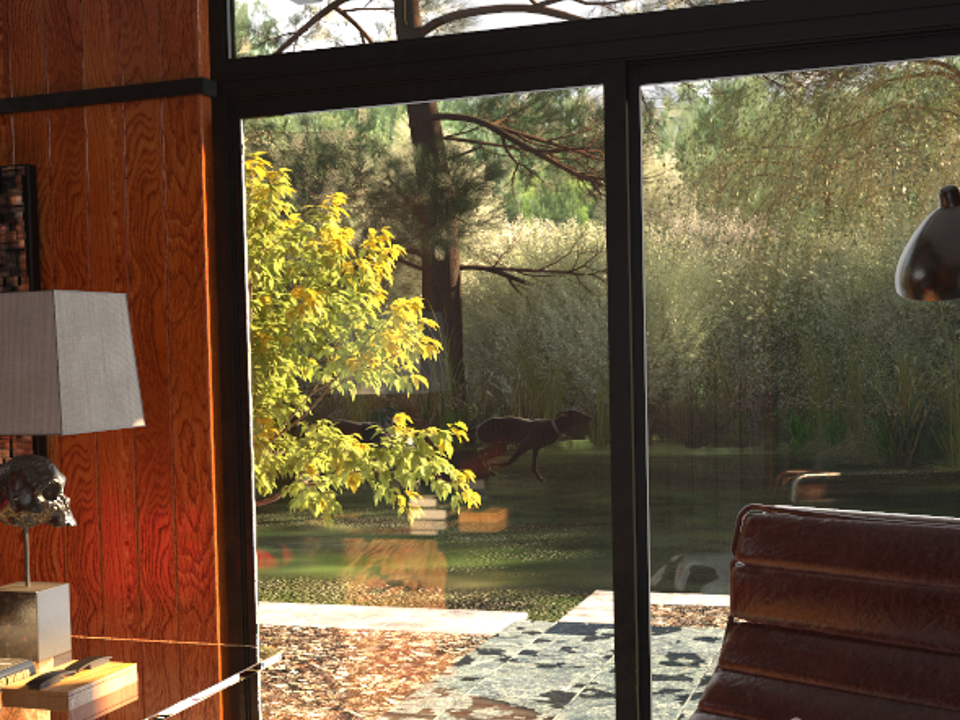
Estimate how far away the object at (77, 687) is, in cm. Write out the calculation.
Edges: (14, 706), (132, 663)
Real span ≈ 22.6 cm
Span in pixels = √((132 − 14)² + (706 − 663)²) = 126 px
Focal length ≈ 1450 px
Depth = focal length × real span ÷ span in pixels = 1450 × 22.6 ÷ 126 = 260.1 cm
